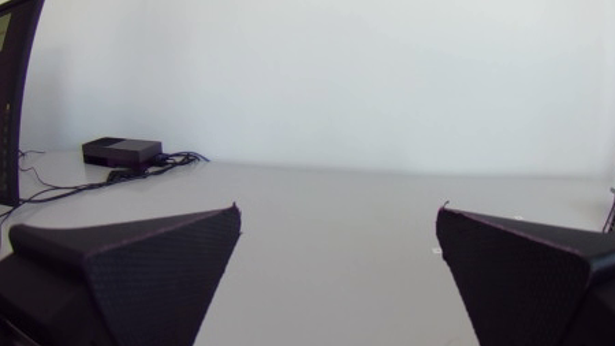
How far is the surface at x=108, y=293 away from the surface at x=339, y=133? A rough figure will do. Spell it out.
seventy-seven centimetres
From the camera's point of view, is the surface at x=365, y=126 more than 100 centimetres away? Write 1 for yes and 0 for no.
0
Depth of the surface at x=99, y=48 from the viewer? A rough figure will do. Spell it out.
eighty-two centimetres
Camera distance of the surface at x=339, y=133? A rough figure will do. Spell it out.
eighty centimetres
